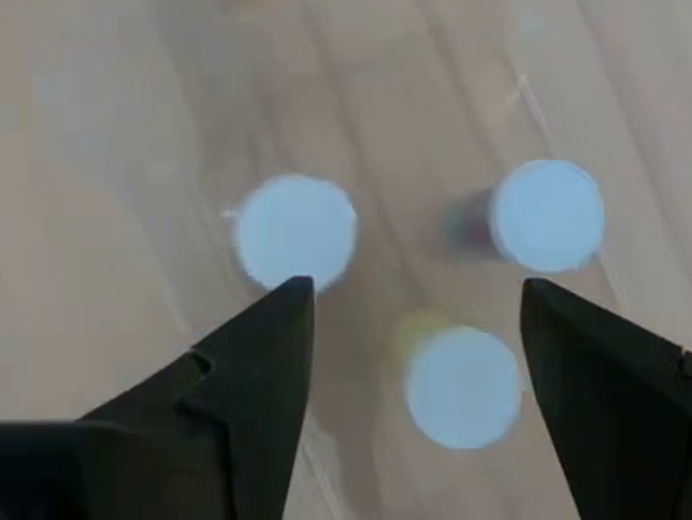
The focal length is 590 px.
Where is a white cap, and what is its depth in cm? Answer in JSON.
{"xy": [295, 225], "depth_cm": 12.8}
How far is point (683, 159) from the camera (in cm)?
21.1
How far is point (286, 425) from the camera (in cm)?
8.4
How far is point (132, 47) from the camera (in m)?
0.197
